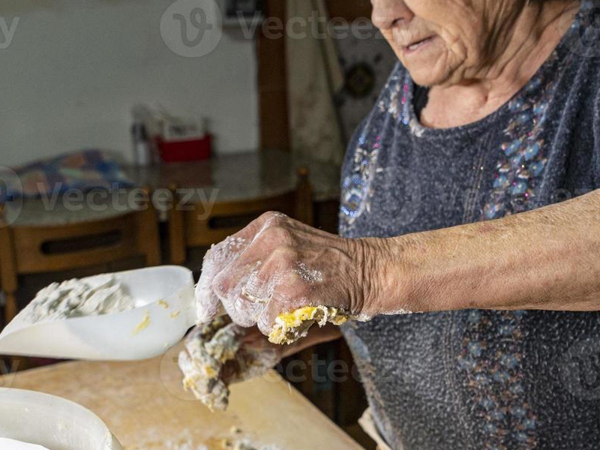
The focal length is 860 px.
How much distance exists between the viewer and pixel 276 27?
3703 mm

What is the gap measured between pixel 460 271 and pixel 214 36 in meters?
2.96

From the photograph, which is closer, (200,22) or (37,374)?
(37,374)

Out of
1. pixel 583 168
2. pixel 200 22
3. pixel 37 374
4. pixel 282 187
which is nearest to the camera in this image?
pixel 583 168

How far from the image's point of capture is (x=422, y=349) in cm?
122

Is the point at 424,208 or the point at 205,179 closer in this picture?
the point at 424,208

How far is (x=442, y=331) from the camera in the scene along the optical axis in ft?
3.93

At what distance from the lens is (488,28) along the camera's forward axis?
3.87 feet

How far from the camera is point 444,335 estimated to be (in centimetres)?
120

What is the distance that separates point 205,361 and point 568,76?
61 cm

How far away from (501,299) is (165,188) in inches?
87.7

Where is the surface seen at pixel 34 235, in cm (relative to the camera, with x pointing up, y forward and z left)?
(-3, 236, 74)

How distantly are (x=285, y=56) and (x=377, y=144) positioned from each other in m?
2.44

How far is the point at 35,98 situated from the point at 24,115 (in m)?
0.08

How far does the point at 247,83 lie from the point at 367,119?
2345 millimetres

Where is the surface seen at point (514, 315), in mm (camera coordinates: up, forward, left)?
(-119, 1155, -280)

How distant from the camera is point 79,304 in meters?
0.97

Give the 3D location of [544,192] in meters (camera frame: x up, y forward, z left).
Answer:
(0.04, 1.13, -0.31)

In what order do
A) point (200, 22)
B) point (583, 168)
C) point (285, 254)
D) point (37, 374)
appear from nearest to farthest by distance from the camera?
1. point (285, 254)
2. point (583, 168)
3. point (37, 374)
4. point (200, 22)

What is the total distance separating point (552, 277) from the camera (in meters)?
0.84

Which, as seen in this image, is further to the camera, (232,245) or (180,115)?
(180,115)

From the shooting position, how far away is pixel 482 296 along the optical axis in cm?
85

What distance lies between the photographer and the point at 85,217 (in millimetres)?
2630
